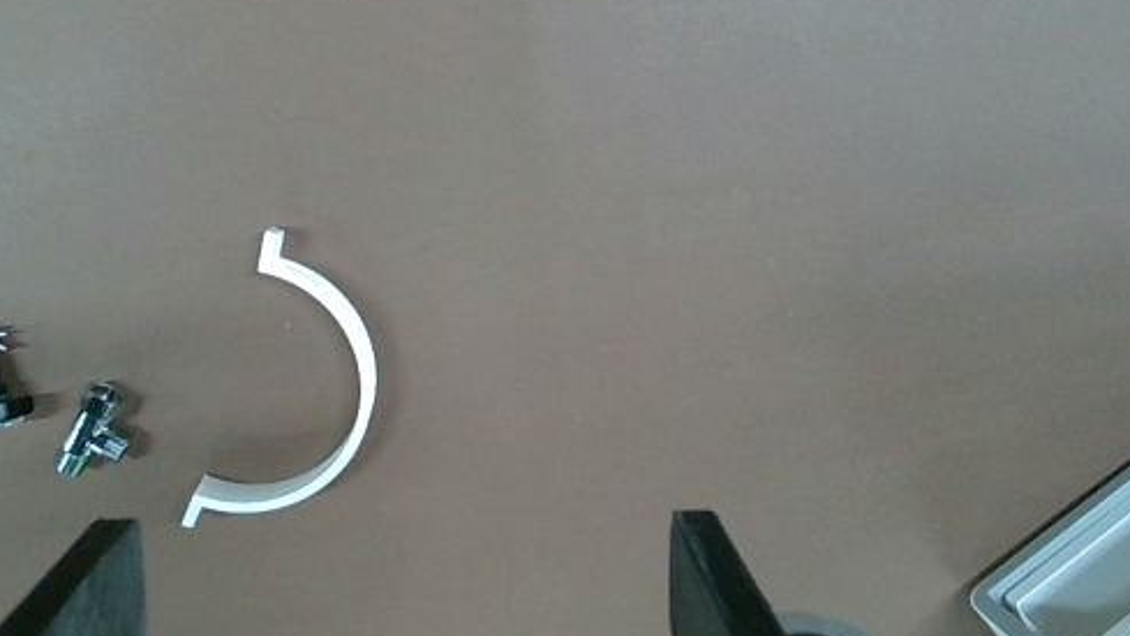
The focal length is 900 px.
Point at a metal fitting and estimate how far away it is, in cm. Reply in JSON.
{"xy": [93, 435], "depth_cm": 55.3}
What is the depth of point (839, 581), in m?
0.583
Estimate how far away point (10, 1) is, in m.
0.545
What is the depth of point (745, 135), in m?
0.556
